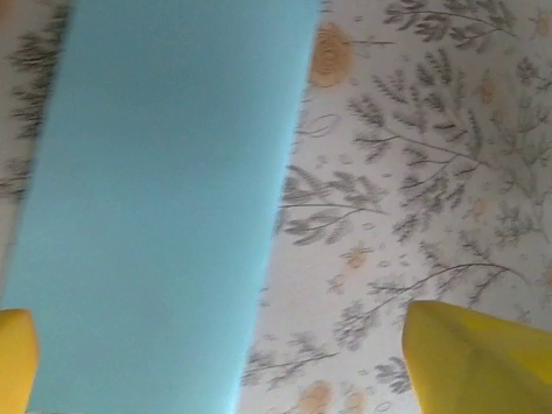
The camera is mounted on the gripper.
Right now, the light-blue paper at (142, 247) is 84 mm from the gripper tips.
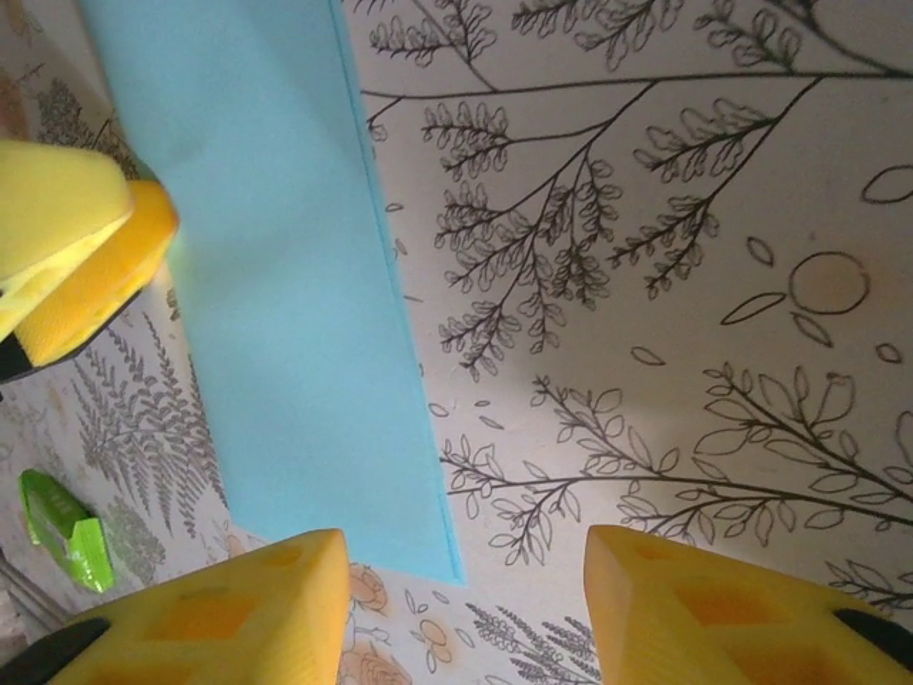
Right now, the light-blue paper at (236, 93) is 118 mm from the gripper tips.
